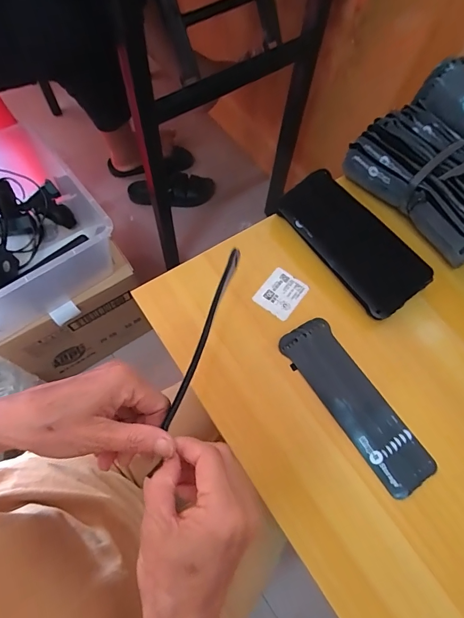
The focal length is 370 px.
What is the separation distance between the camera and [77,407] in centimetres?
24.1

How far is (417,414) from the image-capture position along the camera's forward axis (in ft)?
1.330

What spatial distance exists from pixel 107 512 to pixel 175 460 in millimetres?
153

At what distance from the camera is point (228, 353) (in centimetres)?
43.6

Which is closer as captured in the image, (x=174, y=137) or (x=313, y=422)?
(x=313, y=422)

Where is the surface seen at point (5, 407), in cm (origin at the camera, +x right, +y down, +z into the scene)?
(-14.8, 6.4, 24.0)

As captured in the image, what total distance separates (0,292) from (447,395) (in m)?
0.594

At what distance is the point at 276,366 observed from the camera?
42.4 cm

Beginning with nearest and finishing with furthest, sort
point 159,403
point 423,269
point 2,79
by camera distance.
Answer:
point 159,403 → point 423,269 → point 2,79

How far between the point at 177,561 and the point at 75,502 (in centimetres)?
18.0

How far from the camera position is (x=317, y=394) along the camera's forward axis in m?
0.412

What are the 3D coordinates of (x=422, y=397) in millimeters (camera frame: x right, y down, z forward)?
(215, 100, 415)

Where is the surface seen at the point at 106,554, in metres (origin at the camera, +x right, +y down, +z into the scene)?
(-0.105, 0.207, 0.309)

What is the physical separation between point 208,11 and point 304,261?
41.5 cm

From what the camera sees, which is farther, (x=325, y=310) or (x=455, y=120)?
(x=455, y=120)

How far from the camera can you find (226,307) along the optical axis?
0.446m

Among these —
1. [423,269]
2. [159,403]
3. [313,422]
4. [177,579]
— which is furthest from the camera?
[423,269]

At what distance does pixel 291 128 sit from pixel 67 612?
865 millimetres

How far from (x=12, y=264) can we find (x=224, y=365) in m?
0.466

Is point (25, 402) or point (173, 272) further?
point (173, 272)

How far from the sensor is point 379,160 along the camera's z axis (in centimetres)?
46.5

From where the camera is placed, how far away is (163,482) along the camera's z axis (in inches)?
9.10

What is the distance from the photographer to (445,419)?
402mm
